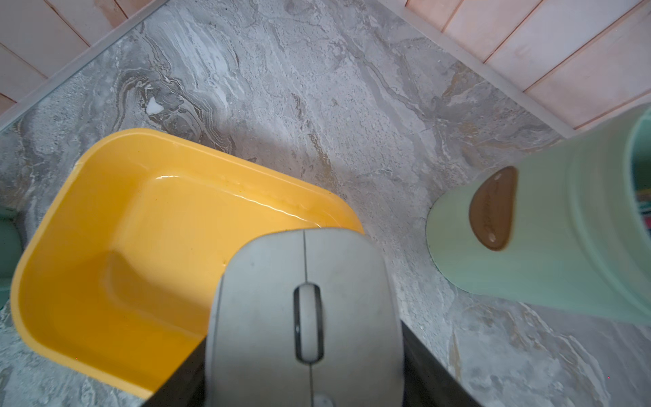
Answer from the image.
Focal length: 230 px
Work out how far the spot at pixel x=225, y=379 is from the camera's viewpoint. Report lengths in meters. 0.056 m.
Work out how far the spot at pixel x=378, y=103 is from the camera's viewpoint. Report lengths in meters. 0.278 m.
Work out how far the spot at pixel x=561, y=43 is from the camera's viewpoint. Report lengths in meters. 0.254 m.
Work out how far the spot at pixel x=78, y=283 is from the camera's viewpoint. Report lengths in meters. 0.195 m.
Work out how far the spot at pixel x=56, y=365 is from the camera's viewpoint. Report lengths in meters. 0.206 m.
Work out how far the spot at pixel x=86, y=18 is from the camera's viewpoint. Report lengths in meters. 0.284 m.
